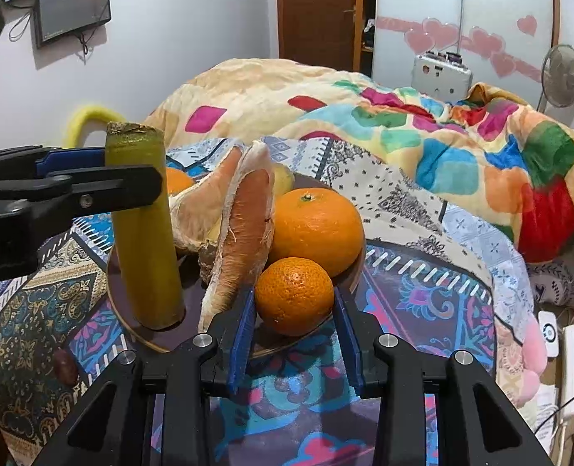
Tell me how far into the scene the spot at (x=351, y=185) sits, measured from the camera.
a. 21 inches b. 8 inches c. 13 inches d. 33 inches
c
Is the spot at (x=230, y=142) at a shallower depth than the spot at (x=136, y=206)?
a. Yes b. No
b
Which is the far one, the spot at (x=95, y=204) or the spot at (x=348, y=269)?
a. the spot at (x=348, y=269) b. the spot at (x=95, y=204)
a
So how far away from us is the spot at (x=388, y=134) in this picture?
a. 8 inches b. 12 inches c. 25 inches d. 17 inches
d
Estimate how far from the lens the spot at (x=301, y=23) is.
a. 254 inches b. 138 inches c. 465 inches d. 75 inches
d
